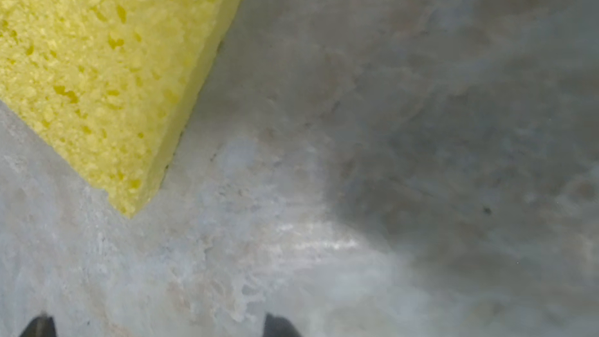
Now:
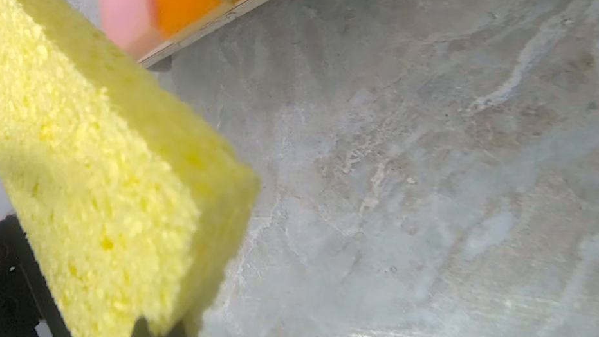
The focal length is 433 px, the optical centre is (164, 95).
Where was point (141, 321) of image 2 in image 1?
moved
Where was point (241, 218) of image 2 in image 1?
moved
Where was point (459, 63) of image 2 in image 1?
[519, 43]
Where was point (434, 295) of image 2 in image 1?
out of view
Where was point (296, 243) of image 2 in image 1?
out of view
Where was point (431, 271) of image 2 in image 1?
out of view
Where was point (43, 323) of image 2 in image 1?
out of view
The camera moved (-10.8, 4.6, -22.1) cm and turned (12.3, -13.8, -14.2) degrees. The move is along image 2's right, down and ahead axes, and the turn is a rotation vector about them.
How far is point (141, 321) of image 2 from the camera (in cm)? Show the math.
Same point in image 1: it moved, so can't triangulate
Depth ~ 9.0 cm
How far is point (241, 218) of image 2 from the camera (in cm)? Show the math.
Same point in image 1: it moved, so can't triangulate
Depth ~ 8.3 cm
